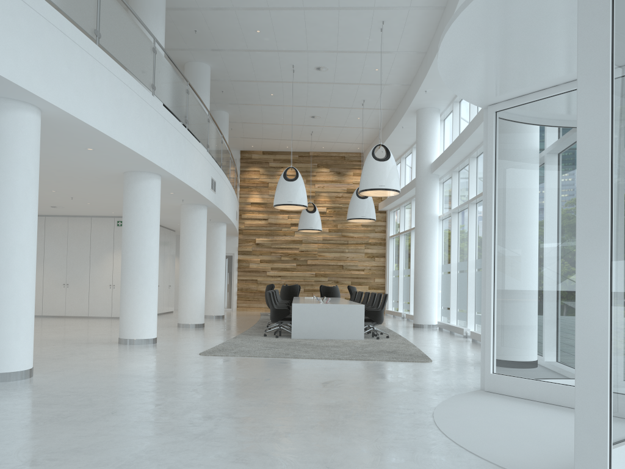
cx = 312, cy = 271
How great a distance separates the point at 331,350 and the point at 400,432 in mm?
5040

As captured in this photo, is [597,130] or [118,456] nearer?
[597,130]

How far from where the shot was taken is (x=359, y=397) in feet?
17.8

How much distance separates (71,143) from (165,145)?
1929mm

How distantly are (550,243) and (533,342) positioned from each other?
1.01 m

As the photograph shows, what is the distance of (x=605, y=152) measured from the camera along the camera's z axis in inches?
113

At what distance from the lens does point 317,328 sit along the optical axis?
11.2 meters

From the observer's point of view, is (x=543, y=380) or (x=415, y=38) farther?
(x=415, y=38)

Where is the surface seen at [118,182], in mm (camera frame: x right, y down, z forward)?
(-3882, -1791, 10810)

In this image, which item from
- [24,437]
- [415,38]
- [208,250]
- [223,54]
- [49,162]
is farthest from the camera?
[208,250]

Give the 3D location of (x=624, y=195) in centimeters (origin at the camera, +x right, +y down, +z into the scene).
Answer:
(163, -40, 283)

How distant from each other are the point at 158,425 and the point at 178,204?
10.2 m

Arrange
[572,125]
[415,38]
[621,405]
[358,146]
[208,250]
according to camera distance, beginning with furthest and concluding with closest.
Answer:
1. [358,146]
2. [208,250]
3. [415,38]
4. [572,125]
5. [621,405]

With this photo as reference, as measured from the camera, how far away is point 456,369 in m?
7.42

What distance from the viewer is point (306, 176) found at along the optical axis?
2259cm

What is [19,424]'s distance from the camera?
4.16 m

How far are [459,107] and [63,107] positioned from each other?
1083 centimetres

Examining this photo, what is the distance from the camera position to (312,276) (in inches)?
885

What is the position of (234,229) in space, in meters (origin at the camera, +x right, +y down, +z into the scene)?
(-2.82, -1.55, 19.60)

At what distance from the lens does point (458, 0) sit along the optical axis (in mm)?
9564

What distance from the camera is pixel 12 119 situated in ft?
19.5

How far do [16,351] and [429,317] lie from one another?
11119 millimetres

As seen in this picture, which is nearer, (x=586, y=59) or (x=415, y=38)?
(x=586, y=59)
